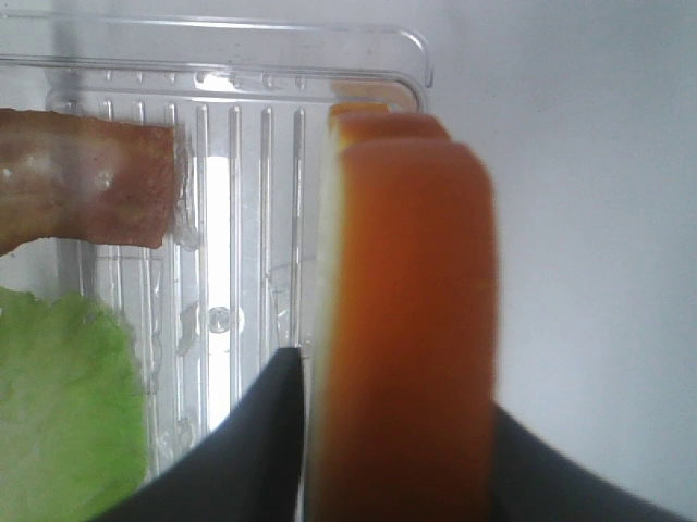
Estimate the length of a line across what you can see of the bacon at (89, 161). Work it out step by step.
Real size ≈ 4.3 cm
Endpoints: (89, 117), (89, 240)
Apparent size = 240 - 117 = 123 px
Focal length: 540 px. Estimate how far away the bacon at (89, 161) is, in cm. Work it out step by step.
Depth = focal length * real size / apparent size = 540 * 4.3 / 123 = 18.9 cm
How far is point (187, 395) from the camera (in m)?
0.21
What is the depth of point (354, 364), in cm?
6.4
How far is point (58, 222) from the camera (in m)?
0.19
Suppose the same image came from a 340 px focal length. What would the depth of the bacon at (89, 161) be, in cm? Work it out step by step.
Depth = focal length * real size / apparent size = 340 * 4.3 / 123 = 11.9 cm
